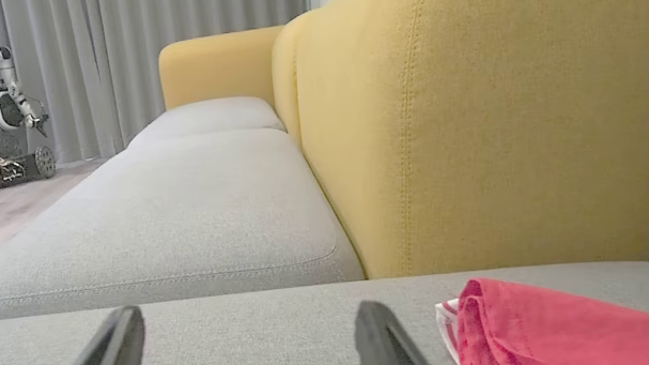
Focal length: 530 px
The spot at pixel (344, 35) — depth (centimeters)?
Roughly 82.6 centimeters.

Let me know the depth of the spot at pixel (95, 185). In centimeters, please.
I'd estimate 104.0 centimeters.

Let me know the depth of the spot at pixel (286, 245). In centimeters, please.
68.3 centimeters or so.

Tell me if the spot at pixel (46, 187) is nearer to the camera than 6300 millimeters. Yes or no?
Yes.

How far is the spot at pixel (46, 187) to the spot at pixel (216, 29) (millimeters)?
I get 1586 millimeters.

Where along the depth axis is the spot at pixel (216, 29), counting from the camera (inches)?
About 146.6 inches.

